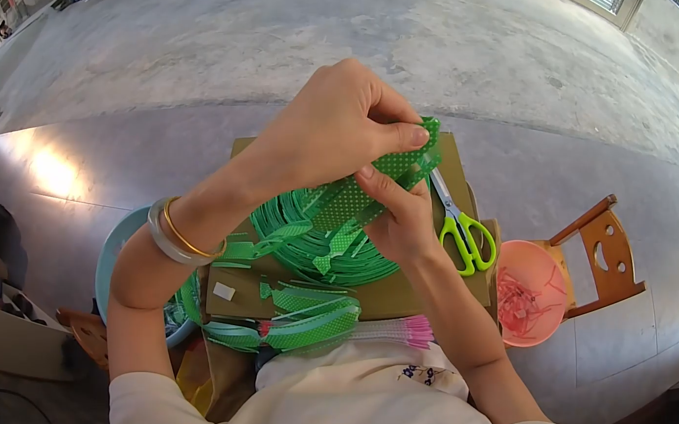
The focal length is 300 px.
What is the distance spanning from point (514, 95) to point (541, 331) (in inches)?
52.26

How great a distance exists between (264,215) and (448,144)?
1.192ft

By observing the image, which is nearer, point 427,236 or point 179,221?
point 179,221

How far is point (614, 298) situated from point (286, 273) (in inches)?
27.99

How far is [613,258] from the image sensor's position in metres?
0.46

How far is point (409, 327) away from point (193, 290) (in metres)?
0.36

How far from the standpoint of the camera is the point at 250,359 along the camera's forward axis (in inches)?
17.44

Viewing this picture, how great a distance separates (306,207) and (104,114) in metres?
2.02

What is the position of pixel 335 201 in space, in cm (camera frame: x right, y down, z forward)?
(-0.3, -0.8, 23.2)

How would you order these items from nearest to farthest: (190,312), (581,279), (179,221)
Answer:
(179,221) < (190,312) < (581,279)

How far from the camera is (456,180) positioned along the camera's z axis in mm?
512

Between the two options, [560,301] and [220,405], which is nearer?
[220,405]

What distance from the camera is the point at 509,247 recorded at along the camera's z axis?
656 millimetres

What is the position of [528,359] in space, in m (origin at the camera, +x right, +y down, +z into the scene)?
(0.632, 0.526, 0.793)

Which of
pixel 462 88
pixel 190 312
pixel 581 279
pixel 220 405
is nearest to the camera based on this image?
pixel 220 405

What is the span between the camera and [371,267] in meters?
0.40

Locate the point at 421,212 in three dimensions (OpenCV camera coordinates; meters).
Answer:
(0.058, 0.001, 0.209)

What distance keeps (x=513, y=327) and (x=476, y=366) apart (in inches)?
15.51

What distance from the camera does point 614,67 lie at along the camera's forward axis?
155.4 centimetres

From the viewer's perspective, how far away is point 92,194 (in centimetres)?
112.9

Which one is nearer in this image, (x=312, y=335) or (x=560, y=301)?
(x=312, y=335)

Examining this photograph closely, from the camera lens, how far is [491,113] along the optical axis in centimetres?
127.3

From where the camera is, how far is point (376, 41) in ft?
5.11
